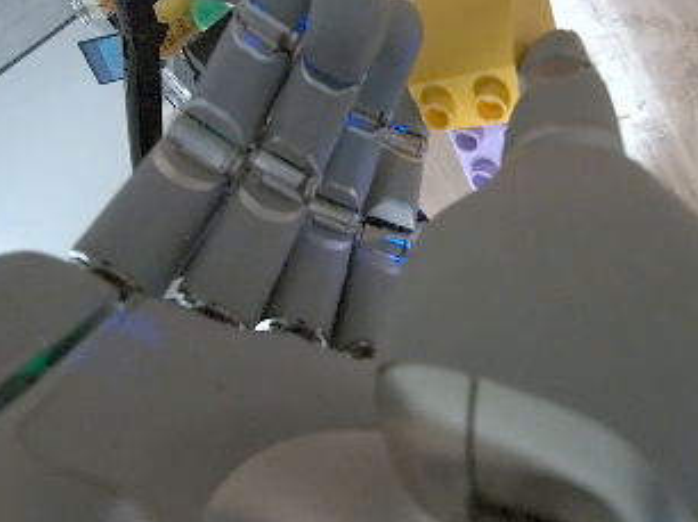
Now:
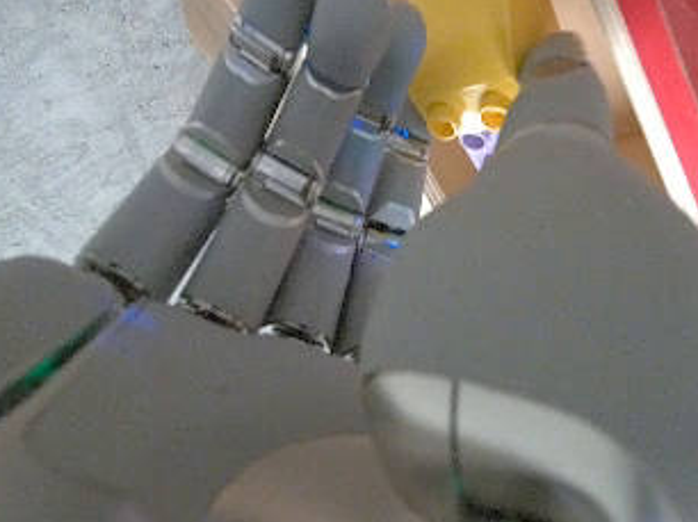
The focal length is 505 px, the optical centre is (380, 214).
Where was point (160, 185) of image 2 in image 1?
moved
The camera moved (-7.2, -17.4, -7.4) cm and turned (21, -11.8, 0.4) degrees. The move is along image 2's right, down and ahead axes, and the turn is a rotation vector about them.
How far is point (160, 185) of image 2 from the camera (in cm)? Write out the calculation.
Match in image 1: it moved, so can't triangulate
Depth by eye ≈ 9.7 cm
